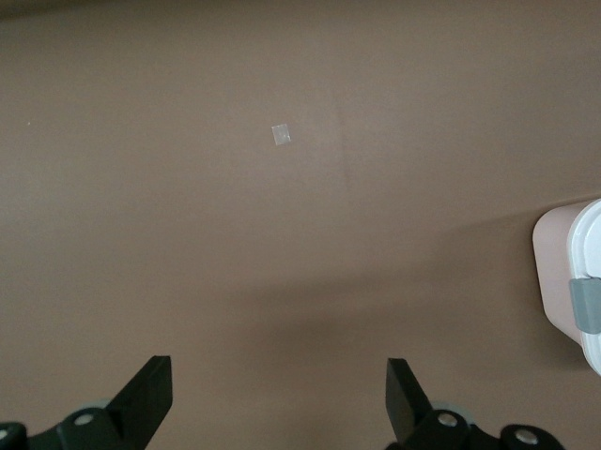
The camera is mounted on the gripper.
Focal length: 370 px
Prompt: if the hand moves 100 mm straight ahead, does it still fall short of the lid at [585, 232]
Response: Yes

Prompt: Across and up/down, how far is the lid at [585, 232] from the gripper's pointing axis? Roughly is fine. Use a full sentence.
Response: The gripper should go 0.34 m to the right and 0.04 m up.

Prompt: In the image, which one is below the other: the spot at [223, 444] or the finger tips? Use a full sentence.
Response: The spot at [223, 444] appears below the finger tips in the image.

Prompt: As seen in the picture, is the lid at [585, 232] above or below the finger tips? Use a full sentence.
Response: The lid at [585, 232] appears above the finger tips in the picture.

